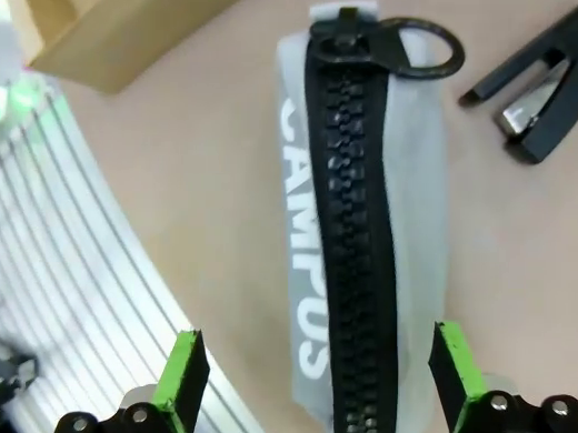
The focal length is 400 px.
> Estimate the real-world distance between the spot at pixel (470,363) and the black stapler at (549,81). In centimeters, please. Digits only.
16.6
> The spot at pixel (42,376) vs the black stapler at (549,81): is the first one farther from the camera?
Yes.
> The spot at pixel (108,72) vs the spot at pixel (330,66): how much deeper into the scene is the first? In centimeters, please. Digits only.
7.6
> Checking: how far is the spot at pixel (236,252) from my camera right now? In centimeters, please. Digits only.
24.5
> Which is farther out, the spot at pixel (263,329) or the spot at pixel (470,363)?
spot at pixel (263,329)
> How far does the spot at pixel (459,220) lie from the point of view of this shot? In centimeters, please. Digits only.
21.8
